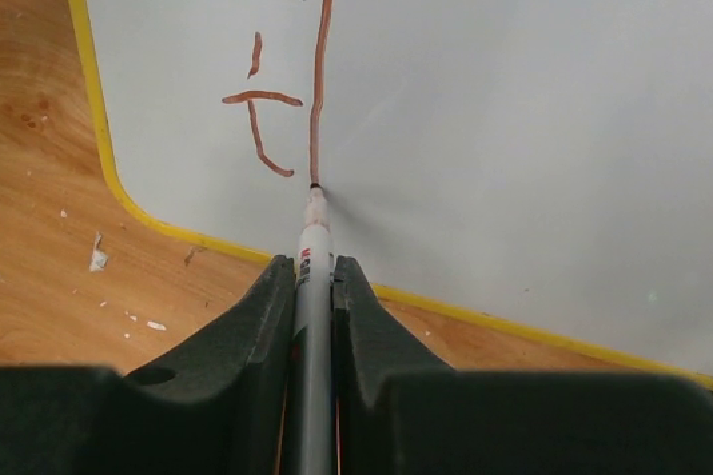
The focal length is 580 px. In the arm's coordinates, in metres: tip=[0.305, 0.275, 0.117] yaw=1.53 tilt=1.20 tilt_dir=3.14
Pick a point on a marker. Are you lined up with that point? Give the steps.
Marker: at (309, 474)
Spot straight below the gripper: (319, 272)
Gap right in the picture ≈ 0.006 m
Gap up in the picture ≈ -0.041 m
Picture right, in the arm's axes = (cos(yaw), sin(yaw)) = (cos(1.53), sin(1.53)) = (0.041, 0.999)
Picture up, in the arm's axes = (-sin(yaw), cos(yaw)) = (-0.999, 0.041)
Move = gap right × picture right + gap up × picture up = 0.006 × (0.041, 0.999) + (-0.041) × (-0.999, 0.041) = (0.041, 0.004) m
Goal = tip + move = (0.305, 0.275) + (0.041, 0.004) = (0.346, 0.279) m
Distance to move = √(0.041² + 0.004²) = 0.041 m
Lined up (within 0.02 m)? 0.041 ≥ 0.02, so no
